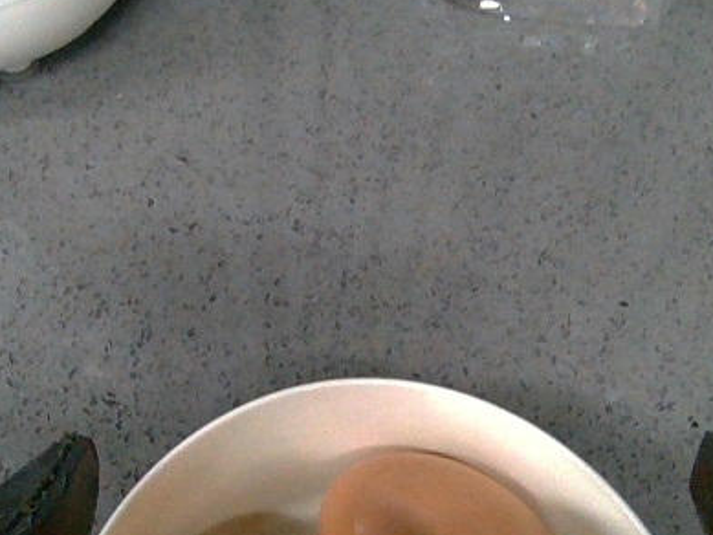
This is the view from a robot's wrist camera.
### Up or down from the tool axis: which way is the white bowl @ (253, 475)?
down

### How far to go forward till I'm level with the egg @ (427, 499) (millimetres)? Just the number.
29

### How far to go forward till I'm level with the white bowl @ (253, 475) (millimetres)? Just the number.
39

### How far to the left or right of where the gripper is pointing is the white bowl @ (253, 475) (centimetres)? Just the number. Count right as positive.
-2

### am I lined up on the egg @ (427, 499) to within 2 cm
nope

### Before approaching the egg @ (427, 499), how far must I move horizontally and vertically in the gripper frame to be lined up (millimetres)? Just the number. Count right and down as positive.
[13, 38]

